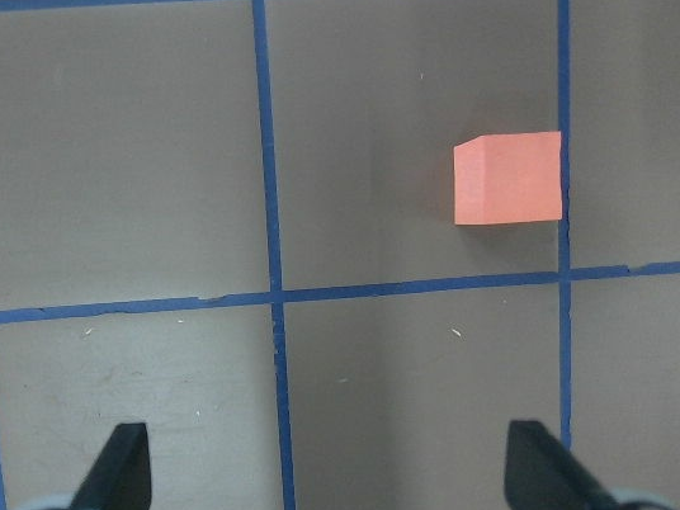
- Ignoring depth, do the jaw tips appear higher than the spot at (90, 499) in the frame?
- Yes.
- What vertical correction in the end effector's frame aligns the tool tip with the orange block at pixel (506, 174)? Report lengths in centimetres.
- 6.4 centimetres up.
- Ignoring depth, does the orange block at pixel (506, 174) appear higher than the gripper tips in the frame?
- Yes.
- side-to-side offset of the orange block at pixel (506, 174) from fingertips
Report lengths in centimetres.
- 14.0 centimetres to the right.
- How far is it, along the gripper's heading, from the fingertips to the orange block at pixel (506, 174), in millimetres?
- Approximately 285 millimetres.
